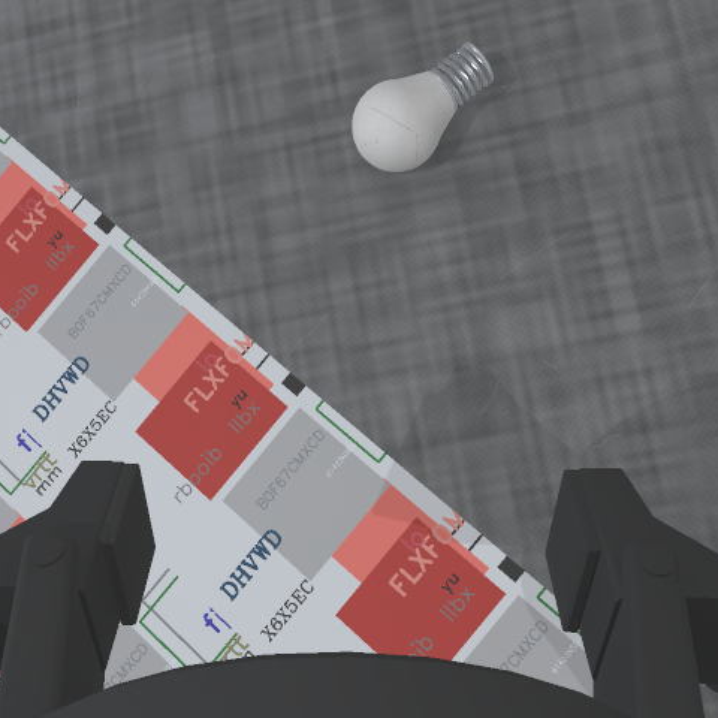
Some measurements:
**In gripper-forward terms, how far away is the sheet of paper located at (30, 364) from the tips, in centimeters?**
Around 11.6 centimeters.

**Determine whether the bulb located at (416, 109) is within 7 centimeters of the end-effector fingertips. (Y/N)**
N.

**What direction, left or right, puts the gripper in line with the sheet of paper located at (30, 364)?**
Left.

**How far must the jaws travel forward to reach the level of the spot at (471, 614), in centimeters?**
Around 5.1 centimeters.

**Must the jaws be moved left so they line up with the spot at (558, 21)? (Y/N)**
N.

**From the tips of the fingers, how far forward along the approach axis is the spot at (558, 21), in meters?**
Around 0.171 meters.

